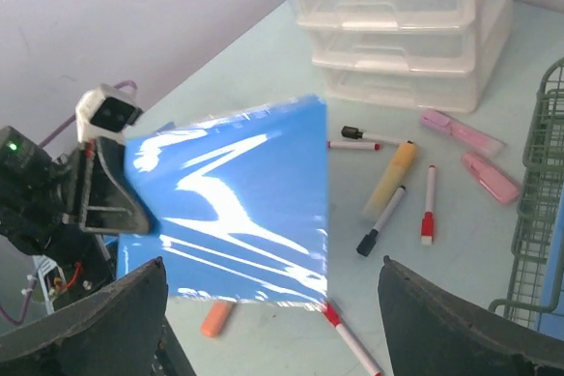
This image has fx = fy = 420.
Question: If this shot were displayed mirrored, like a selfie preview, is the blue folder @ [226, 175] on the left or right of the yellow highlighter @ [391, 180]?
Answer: right

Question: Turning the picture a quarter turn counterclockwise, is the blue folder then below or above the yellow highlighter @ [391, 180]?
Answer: below

